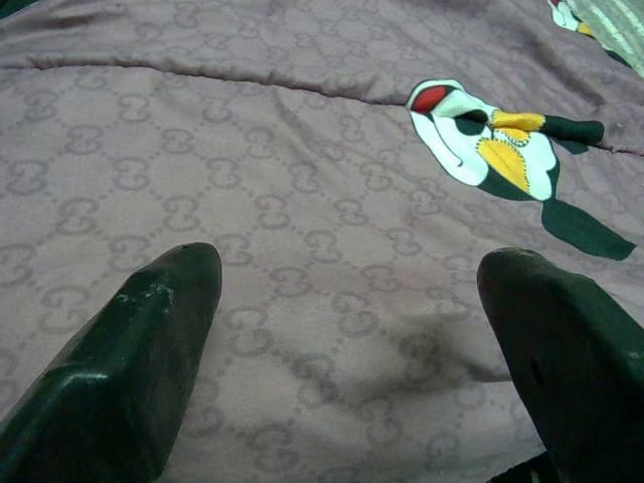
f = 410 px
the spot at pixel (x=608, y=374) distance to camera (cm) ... 6
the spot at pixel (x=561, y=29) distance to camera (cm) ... 40
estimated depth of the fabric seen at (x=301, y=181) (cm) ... 17
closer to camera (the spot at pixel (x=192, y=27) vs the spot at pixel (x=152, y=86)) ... spot at pixel (x=152, y=86)
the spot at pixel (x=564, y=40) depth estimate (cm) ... 37
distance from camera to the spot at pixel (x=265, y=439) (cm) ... 11
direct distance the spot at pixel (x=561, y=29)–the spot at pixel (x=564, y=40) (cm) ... 4
